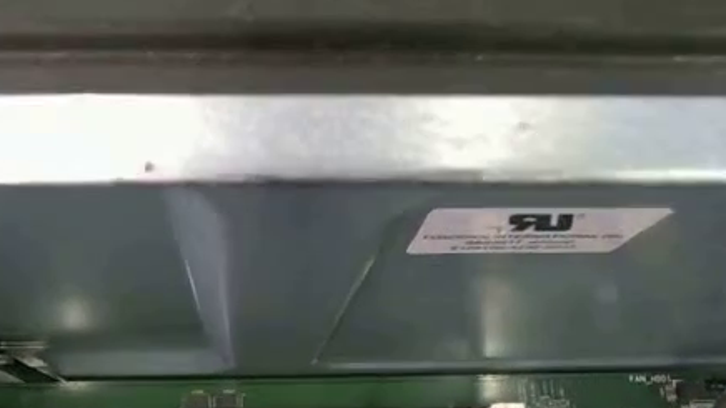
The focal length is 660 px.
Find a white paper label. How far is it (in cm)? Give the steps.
Pixel: (467, 230)
Endpoints: (418, 231), (646, 228)
Size in the image = √((646 - 418)² + (231 - 228)²) = 228 px
Physical size ≈ 3.1 cm
Distance from the camera = focal length × physical size / size in the image = 660 × 3.1 / 228 = 9.0 cm
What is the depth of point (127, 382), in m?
0.186
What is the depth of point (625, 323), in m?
0.139
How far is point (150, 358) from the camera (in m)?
0.173
